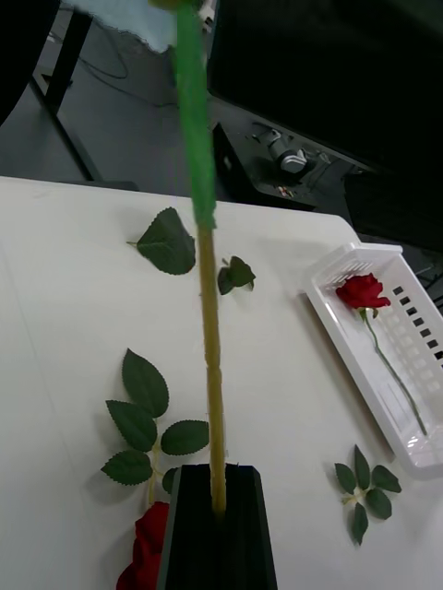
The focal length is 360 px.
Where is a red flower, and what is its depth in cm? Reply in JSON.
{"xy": [365, 291], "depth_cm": 68.6}
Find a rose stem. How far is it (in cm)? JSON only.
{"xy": [364, 314], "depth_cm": 73.2}
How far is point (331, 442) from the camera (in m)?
0.50
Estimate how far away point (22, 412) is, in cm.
28.9
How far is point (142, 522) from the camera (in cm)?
27.4
